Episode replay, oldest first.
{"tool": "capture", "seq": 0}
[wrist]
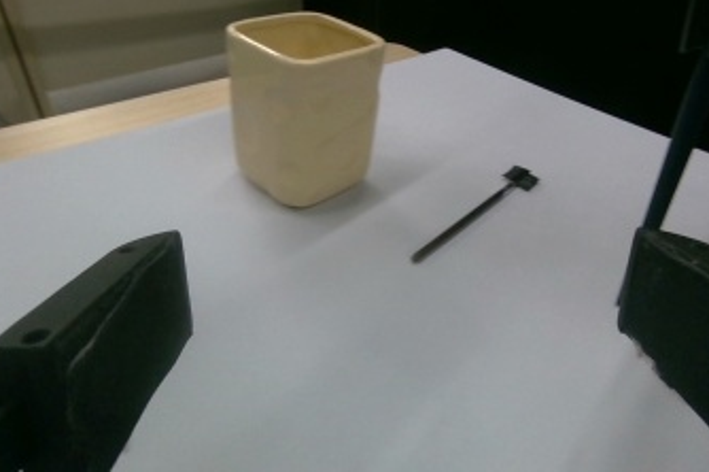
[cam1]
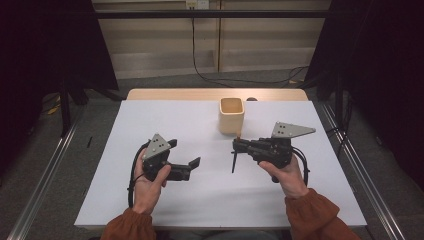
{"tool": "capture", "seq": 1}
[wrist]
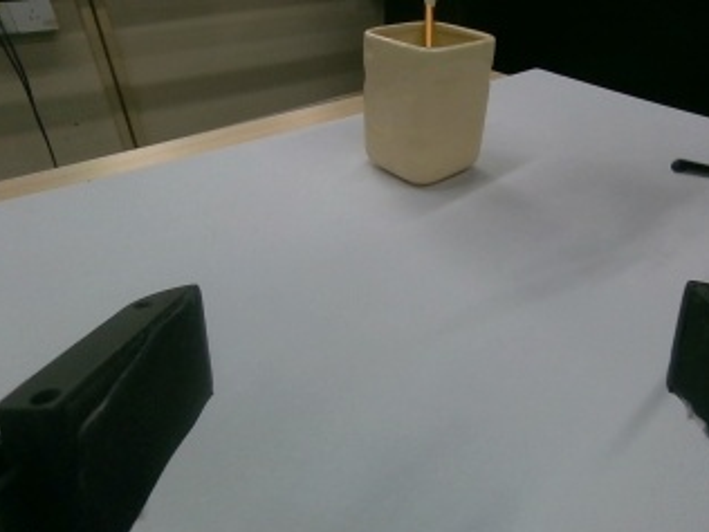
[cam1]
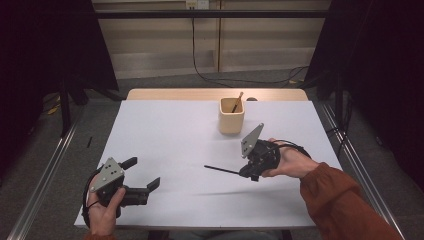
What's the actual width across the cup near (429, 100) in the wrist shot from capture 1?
about 0.098 meters
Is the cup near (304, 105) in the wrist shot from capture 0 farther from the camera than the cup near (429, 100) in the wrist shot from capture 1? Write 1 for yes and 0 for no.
0
